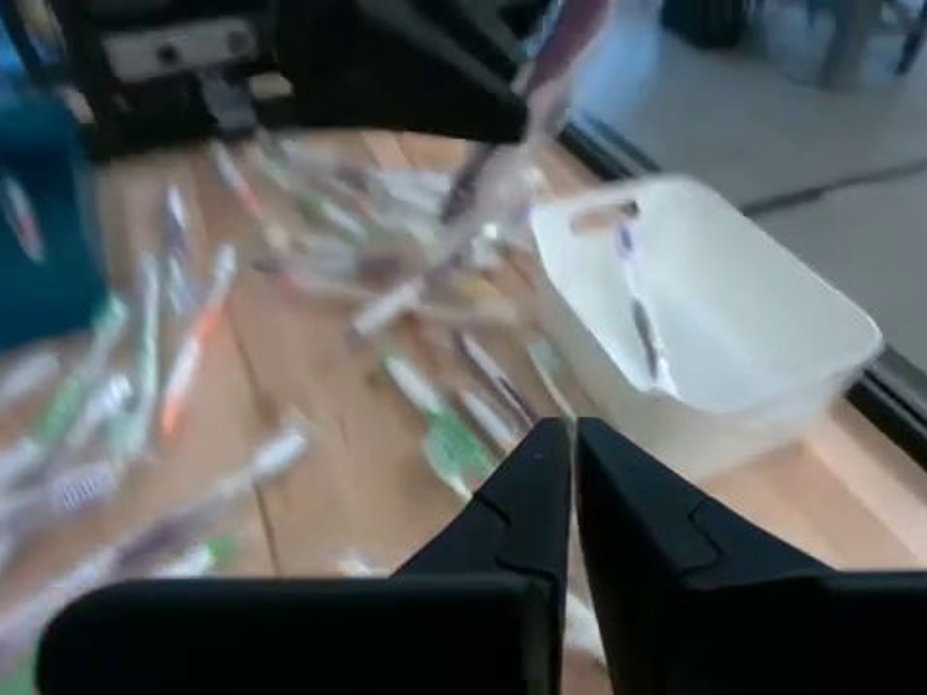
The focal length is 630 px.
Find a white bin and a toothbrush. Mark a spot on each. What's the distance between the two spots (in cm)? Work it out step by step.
White bin: pixel (769, 338), depth: about 40.8 cm
Toothbrush: pixel (28, 377), depth: about 38.7 cm
Offset across the image: about 46.8 cm
Depth offset = 40.8 - 38.7 = 2.1 cm
Distance = sqrt(offset across the image^2 + depth offset^2) = sqrt(46.8^2 + 2.1^2) = 46.8 cm
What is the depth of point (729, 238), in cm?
42.4
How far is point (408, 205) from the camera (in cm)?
52.5
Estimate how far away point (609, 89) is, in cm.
280.9
